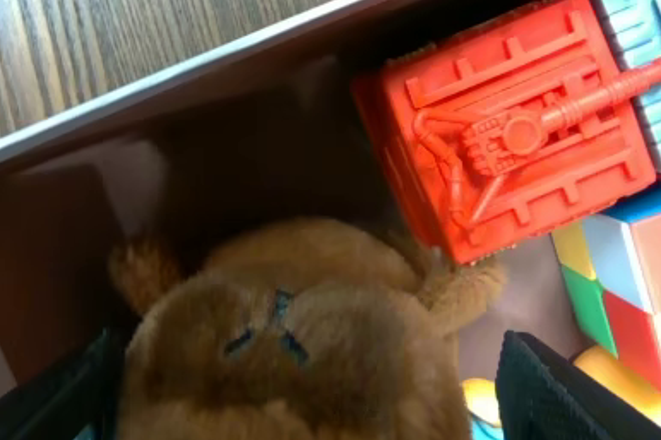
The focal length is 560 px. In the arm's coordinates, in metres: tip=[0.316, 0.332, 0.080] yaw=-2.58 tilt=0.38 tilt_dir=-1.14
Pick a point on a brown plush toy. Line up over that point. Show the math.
Brown plush toy: at (290, 365)
Going straight down, the gripper lands at: (315, 356)
Gap right in the picture ~ -0.004 m
Gap up in the picture ~ 0.003 m
Picture right, in the arm's axes = (cos(yaw), sin(yaw)) = (cos(-2.58), sin(-2.58)) = (-0.846, -0.533)
Picture up, in the arm's axes = (-sin(yaw), cos(yaw)) = (0.533, -0.846)
Move = gap right * picture right + gap up * picture up = -0.004 * (-0.846, -0.533) + 0.003 * (0.533, -0.846) = (0.005, 0.000) m
New position = tip + move = (0.316, 0.332) + (0.005, 0.000) = (0.321, 0.332) m
Length of the move = sqrt(0.005**2 + 0.000**2) = 0.005 m
Lined up before moving (within 0.02 m)? 0.005 < 0.02, so yes
